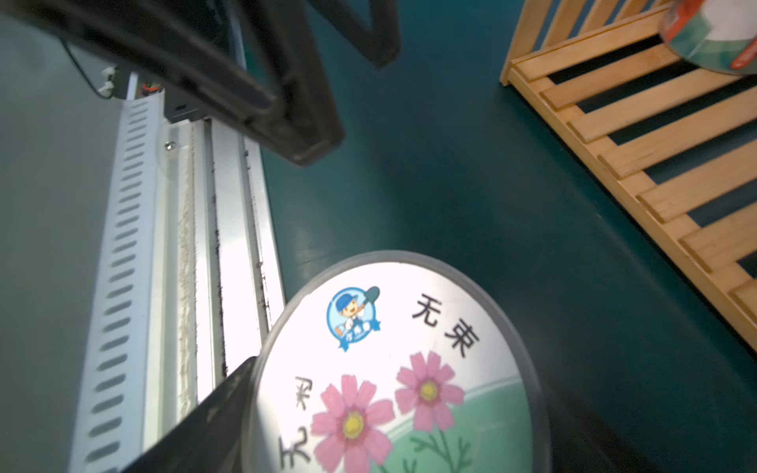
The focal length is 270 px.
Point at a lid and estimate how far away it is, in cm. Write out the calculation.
Position in the image: (395, 383)
Edges: (257, 362), (530, 362)
Size in pixels = 530 − 257 = 273 px
Actual size ≈ 8.2 cm
Depth = focal length × actual size ÷ size in pixels = 270 × 8.2 ÷ 273 = 8.1 cm
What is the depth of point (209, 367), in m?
0.163
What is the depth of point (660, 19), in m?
0.228
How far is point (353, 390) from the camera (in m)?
0.076
